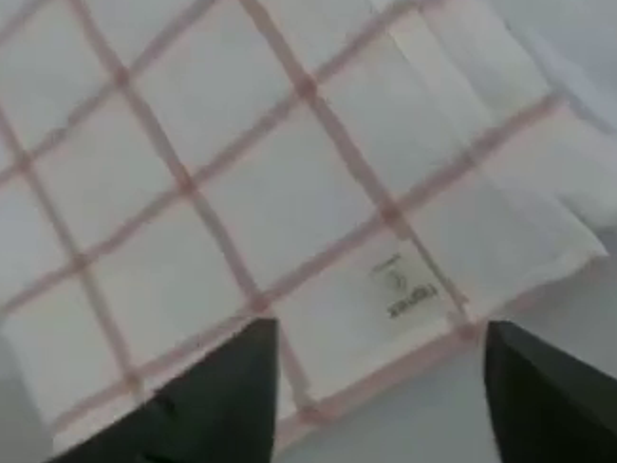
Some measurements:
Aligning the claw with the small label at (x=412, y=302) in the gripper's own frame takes 2 cm to the right and 6 cm down.
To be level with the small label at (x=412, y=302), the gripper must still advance 12 cm.
